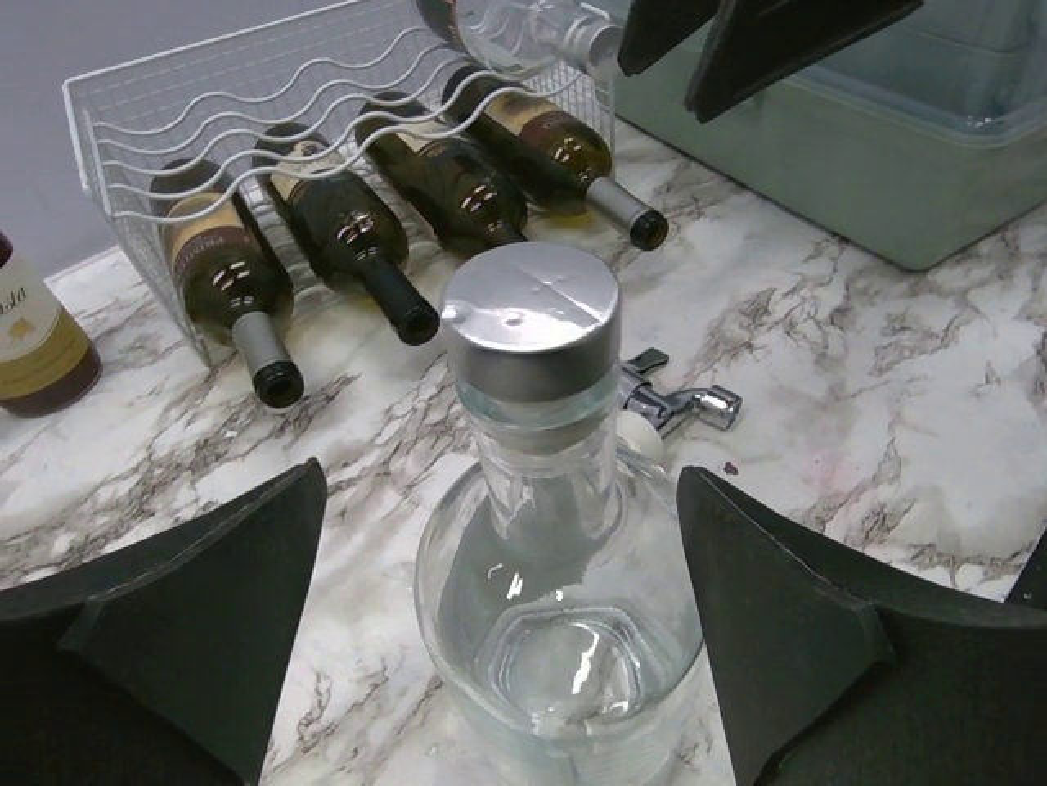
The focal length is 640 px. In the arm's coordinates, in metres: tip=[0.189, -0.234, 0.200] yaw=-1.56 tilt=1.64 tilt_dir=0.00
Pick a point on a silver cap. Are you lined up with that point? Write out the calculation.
Silver cap: pixel (532, 310)
Going straight down, the gripper lands at: (499, 482)
Error right in the image ≈ 0.013 m
Error up in the image ≈ -0.002 m
Image right, in the arm's axes = (cos(yaw), sin(yaw)) = (cos(-1.56), sin(-1.56)) = (0.011, -1.000)
Image up, in the arm's axes = (-sin(yaw), cos(yaw)) = (1.000, 0.011)
Move = error right * image right + error up * image up = 0.013 * (0.011, -1.000) + (-0.002) * (1.000, 0.011) = (-0.002, -0.013) m
New position = tip + move = (0.189, -0.234) + (-0.002, -0.013) = (0.187, -0.247) m
Distance to move = sqrt((-0.002)^2 + (-0.013)^2) = 0.013 m
Lined up (within 0.02 m)? 0.013 < 0.02, so yes
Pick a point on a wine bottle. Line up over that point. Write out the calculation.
Wine bottle: pixel (347, 230)
Going straight down, the gripper lands at: (499, 482)
Error right in the image ≈ -0.133 m
Error up in the image ≈ 0.313 m
Image right, in the arm's axes = (cos(yaw), sin(yaw)) = (cos(-1.56), sin(-1.56)) = (0.011, -1.000)
Image up, in the arm's axes = (-sin(yaw), cos(yaw)) = (1.000, 0.011)
Move = error right * image right + error up * image up = -0.133 * (0.011, -1.000) + 0.313 * (1.000, 0.011) = (0.312, 0.136) m
New position = tip + move = (0.189, -0.234) + (0.312, 0.136) = (0.501, -0.098) m
Distance to move = sqrt(0.312^2 + 0.136^2) = 0.340 m
Lined up already (within 0.02 m)? 0.340 >= 0.02, so no
